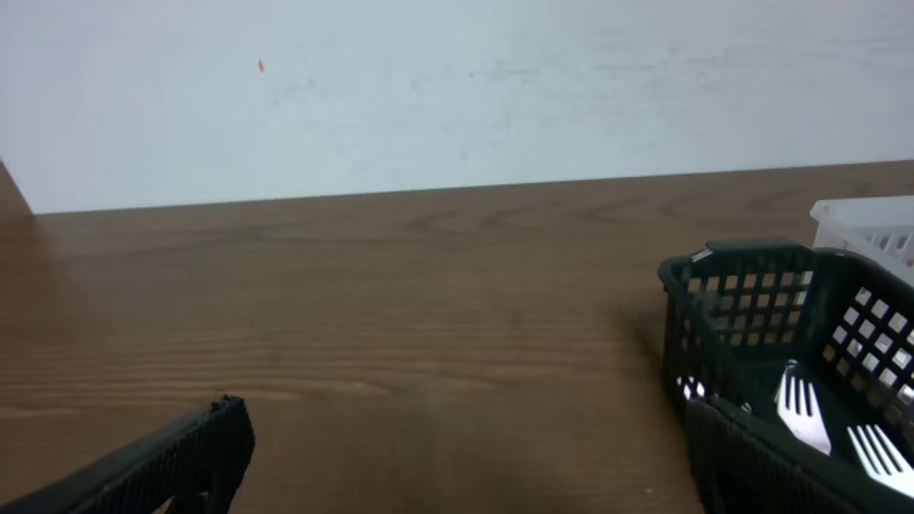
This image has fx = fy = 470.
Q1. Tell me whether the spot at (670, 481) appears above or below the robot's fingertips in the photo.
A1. below

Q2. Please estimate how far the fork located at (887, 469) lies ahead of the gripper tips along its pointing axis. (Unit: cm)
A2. 10.3

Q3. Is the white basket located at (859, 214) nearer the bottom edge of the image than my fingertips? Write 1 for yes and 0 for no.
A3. 0

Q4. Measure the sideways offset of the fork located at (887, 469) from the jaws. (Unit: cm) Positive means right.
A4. 23.1

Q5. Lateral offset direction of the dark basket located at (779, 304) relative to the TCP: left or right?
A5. right

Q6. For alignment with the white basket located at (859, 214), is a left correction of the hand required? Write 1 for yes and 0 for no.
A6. 0

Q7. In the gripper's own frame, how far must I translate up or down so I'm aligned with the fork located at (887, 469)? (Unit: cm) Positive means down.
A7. 14.0

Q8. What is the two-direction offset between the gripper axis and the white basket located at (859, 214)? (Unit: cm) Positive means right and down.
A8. [29.4, 4.8]

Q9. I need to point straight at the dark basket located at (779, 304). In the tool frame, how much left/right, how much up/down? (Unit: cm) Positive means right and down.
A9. [20.9, 8.8]

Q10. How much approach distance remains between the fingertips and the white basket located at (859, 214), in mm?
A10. 247

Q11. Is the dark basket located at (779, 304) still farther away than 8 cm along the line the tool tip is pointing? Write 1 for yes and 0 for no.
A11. 1

